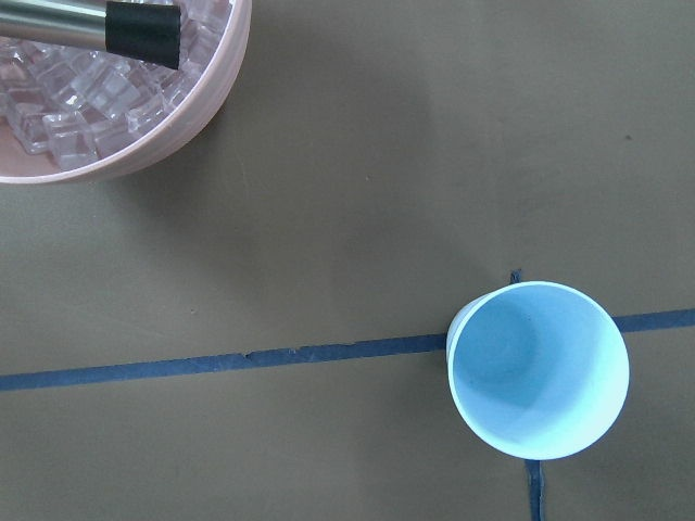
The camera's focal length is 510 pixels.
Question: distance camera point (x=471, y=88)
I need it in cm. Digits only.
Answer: 30.4

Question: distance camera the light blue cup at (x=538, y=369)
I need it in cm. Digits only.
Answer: 28.7

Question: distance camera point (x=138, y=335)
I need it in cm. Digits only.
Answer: 31.2

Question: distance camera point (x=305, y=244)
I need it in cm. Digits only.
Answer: 30.7

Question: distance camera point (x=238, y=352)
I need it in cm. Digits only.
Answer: 30.8

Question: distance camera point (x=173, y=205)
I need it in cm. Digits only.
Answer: 31.2

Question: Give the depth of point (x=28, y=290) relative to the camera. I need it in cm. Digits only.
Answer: 31.6

